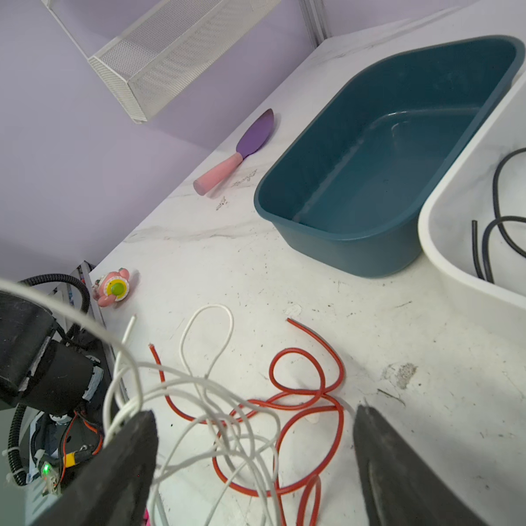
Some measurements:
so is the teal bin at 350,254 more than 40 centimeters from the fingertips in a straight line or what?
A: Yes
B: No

B

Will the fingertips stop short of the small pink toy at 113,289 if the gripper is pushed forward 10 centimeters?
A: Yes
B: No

A

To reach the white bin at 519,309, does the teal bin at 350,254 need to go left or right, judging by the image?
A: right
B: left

A

